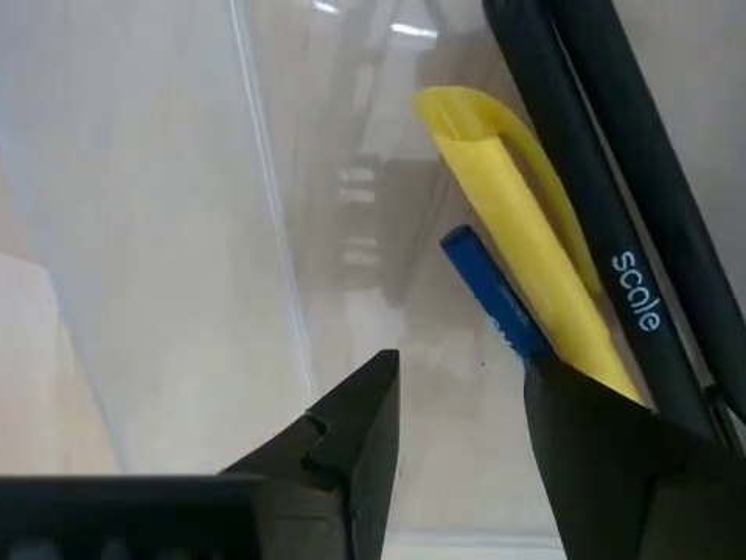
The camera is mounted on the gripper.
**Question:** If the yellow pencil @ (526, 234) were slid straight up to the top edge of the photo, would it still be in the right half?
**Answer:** yes

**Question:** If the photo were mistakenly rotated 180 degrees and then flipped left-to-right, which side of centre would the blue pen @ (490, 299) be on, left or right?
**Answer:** right

